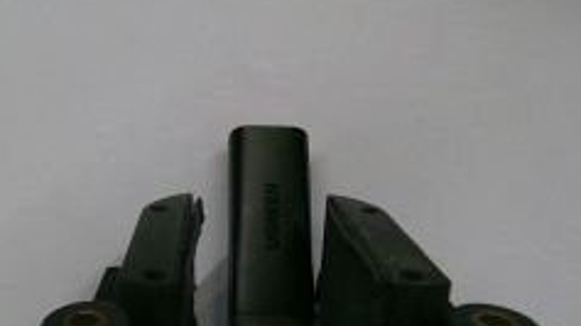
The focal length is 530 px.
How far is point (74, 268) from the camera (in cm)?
11.5
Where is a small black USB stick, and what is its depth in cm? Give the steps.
Location: (270, 265)
Edge pixels: (229, 265), (310, 265)
Apparent size = 310 − 229 = 81 px
Actual size ≈ 1.6 cm
Distance = focal length × actual size / apparent size = 530 × 1.6 / 81 = 10.5 cm
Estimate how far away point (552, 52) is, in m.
0.150
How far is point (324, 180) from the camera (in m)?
0.127
